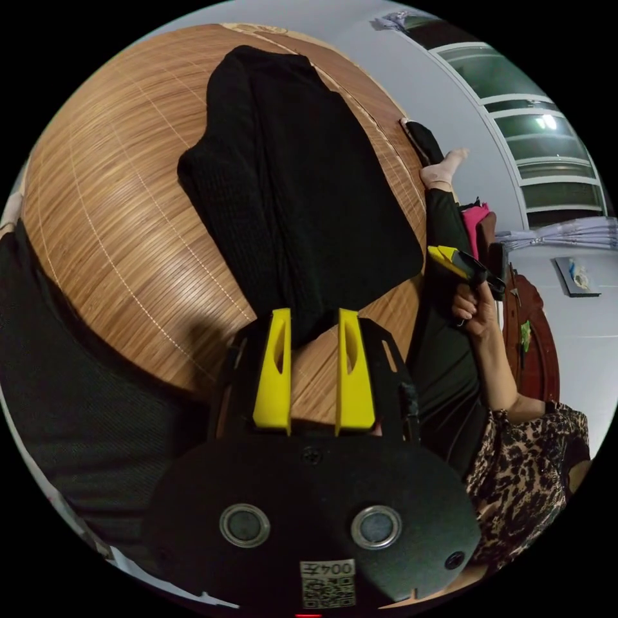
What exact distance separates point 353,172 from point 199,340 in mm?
369

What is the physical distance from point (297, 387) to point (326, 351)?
0.225 feet

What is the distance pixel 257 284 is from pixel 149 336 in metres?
0.135

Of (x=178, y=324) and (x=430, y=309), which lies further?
(x=430, y=309)

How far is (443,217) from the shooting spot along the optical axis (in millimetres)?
471

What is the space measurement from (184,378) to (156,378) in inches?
1.31

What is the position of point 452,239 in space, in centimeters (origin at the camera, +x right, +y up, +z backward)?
(45.9, 24.4, -45.1)

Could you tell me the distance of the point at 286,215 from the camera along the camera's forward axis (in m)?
0.209

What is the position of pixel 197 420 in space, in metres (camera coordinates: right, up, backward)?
(-0.131, -0.123, -0.165)

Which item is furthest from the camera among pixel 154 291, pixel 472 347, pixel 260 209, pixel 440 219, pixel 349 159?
pixel 440 219

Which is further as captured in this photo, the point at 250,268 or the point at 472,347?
the point at 472,347

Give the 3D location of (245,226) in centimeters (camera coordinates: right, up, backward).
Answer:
(-7.2, 9.6, -17.9)

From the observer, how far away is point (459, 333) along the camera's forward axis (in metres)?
0.382

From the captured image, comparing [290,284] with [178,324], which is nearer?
[178,324]

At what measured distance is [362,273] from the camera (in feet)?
0.957

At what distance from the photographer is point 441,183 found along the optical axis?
1.638 feet

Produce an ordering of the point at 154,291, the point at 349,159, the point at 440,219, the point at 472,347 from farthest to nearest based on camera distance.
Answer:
the point at 440,219 → the point at 472,347 → the point at 349,159 → the point at 154,291

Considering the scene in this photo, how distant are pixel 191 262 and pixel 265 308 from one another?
0.100 m

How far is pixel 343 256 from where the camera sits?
269mm

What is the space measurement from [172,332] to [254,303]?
0.323ft

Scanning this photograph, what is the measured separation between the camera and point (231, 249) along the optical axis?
17.8 centimetres

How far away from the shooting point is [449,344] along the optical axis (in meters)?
0.382

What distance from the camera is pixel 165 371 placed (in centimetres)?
15.3
